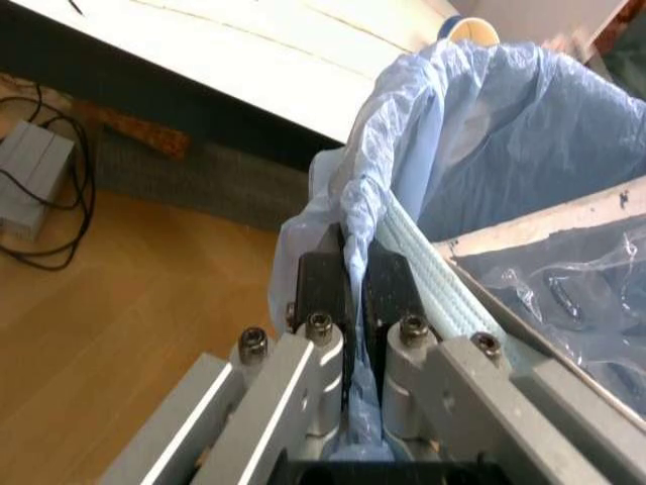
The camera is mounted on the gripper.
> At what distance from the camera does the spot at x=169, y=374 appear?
Depth: 85.2 cm.
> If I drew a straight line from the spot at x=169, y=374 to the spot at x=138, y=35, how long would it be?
Roughly 79.9 cm in a straight line.
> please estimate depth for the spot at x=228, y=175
Close to 112.9 cm.
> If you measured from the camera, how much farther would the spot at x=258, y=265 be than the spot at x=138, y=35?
About 97.1 cm further away.
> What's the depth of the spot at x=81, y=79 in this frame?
I'd say 19.3 cm.
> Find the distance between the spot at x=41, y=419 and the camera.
68.4 cm.
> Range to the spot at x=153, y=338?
87.1 cm or so.
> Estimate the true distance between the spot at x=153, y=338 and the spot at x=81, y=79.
Roughly 78.9 cm.
